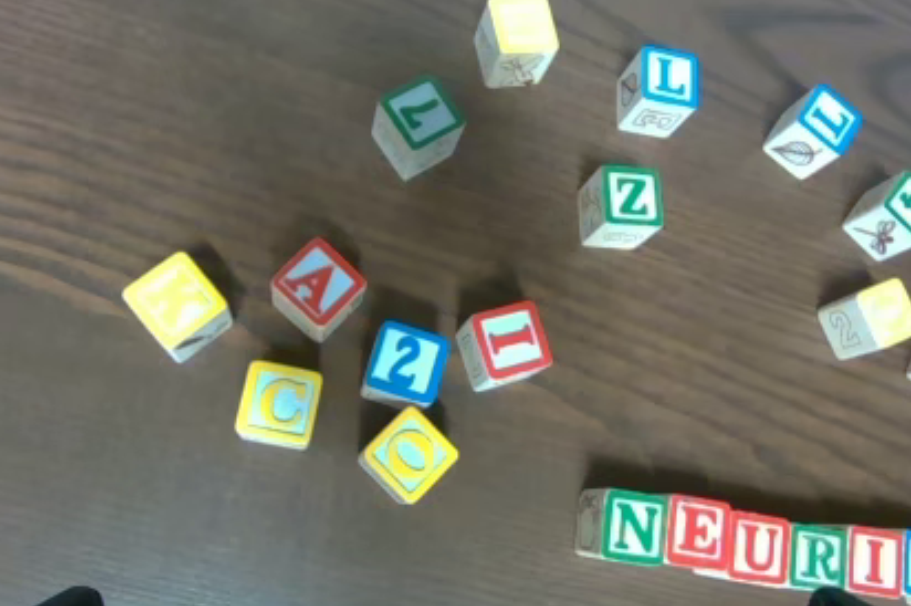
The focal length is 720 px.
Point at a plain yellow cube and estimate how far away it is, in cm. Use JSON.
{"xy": [277, 410], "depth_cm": 28.7}
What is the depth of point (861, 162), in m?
0.408
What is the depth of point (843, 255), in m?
0.394
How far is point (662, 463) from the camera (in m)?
0.350
